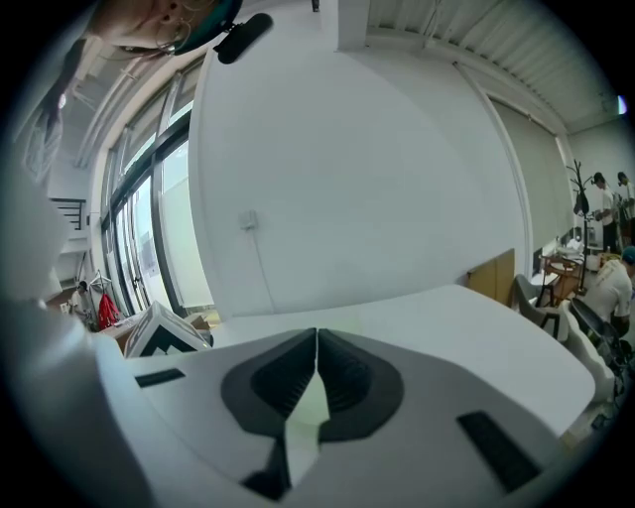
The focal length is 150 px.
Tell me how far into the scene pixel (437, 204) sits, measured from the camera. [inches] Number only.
24
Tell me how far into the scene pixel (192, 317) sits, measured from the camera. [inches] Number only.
28
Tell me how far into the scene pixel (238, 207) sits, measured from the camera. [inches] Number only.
28
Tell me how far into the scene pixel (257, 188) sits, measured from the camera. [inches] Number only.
27
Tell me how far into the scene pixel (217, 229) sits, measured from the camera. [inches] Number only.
28
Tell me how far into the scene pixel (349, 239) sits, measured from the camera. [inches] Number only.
26
